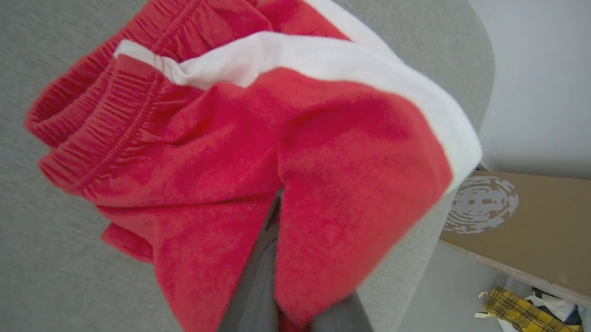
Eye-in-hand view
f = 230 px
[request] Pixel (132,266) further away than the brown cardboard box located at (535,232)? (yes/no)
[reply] No
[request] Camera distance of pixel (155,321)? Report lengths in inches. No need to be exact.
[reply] 6 inches, roughly.
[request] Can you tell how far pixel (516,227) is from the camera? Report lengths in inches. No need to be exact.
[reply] Looks like 21 inches.
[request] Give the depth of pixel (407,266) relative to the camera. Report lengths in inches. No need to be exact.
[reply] Roughly 11 inches.
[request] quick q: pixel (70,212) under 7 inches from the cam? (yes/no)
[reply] Yes
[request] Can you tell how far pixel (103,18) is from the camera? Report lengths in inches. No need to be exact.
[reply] Estimated at 5 inches.
